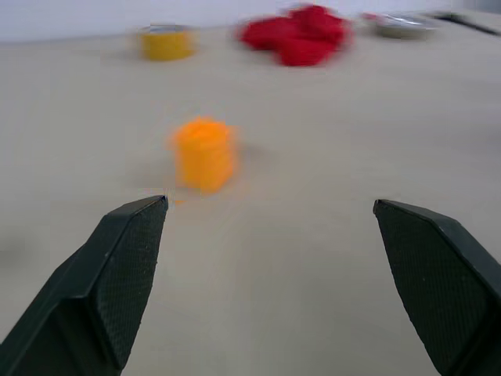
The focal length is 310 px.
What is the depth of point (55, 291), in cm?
5.7
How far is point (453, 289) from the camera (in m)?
0.065
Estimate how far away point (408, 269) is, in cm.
8.2
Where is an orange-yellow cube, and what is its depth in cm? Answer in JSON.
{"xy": [204, 141], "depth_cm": 20.1}
